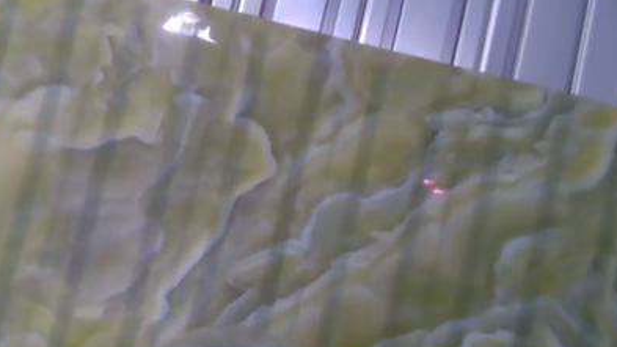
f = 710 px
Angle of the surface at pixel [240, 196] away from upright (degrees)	90
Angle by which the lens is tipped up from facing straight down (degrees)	11
